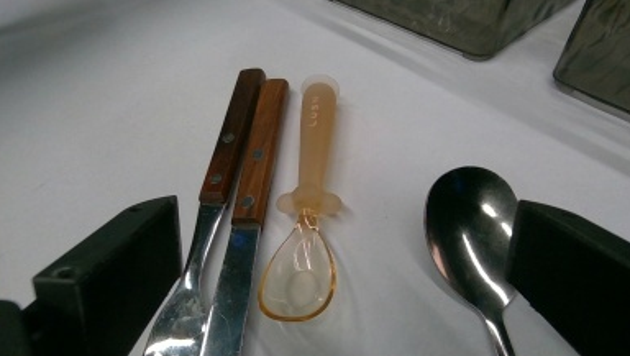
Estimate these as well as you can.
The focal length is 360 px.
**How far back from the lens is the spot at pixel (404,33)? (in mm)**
Its depth is about 234 mm.

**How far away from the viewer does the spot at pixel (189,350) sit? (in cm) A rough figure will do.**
Roughly 12 cm.

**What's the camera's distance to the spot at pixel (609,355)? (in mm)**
65 mm.

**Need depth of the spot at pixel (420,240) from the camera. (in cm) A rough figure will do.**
The spot at pixel (420,240) sits about 14 cm away.

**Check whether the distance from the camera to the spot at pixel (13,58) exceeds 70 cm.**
no

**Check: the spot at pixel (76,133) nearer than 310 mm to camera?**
yes

